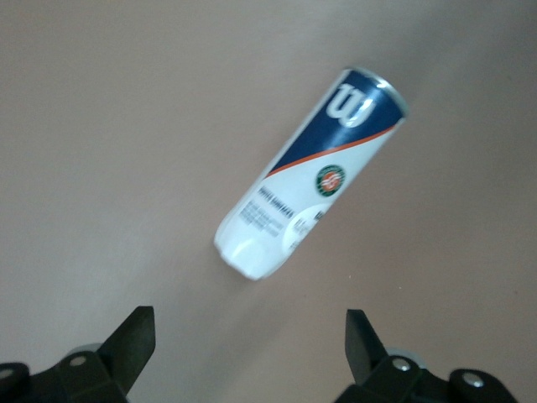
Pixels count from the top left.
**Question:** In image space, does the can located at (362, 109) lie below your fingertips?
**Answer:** No.

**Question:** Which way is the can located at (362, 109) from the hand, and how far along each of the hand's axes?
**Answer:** Right: 88 mm, then up: 133 mm, then forward: 124 mm.

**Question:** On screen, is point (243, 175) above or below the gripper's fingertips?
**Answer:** Above.

